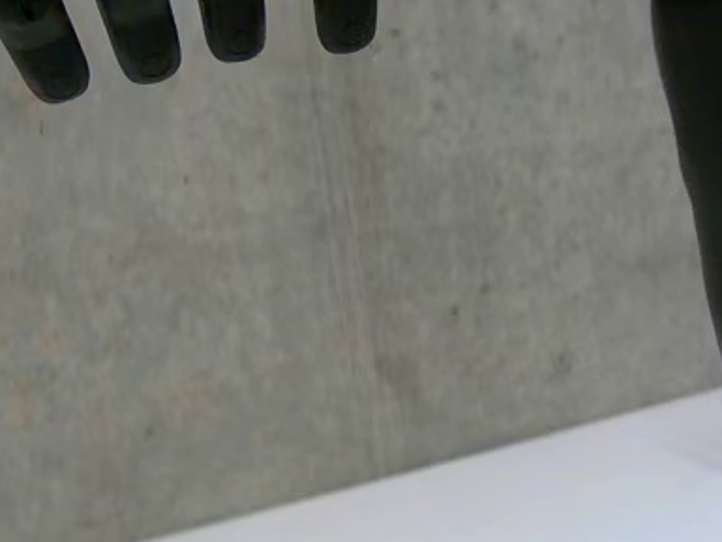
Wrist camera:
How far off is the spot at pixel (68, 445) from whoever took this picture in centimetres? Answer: Roughly 64.9 cm
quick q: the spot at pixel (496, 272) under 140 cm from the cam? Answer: Yep
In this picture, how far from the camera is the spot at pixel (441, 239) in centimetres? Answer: Roughly 72.9 cm
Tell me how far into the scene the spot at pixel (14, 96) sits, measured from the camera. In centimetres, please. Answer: Roughly 61.4 cm
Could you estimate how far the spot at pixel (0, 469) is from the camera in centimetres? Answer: Roughly 63.4 cm
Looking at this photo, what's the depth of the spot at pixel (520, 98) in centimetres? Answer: Roughly 73.8 cm
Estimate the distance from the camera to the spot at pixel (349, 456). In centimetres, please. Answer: Roughly 72.2 cm
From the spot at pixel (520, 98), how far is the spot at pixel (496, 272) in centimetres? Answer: Roughly 17.6 cm
